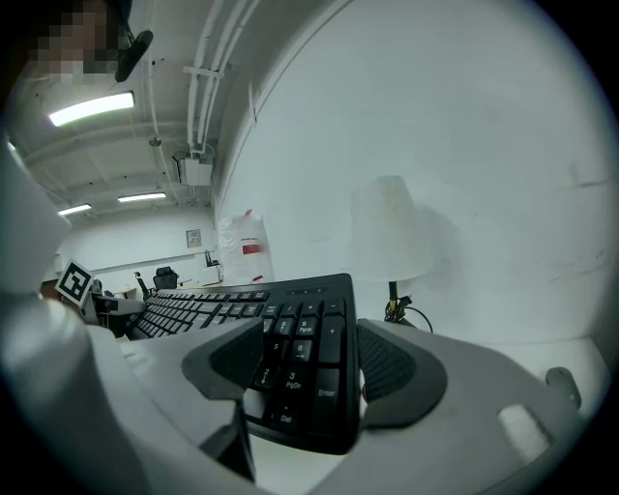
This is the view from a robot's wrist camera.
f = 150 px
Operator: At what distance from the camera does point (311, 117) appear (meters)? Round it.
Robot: 0.50 m
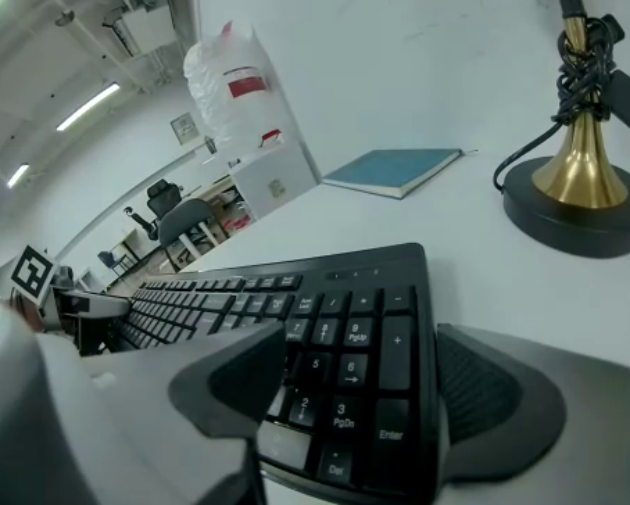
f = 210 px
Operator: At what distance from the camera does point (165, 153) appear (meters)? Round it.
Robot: 3.88 m
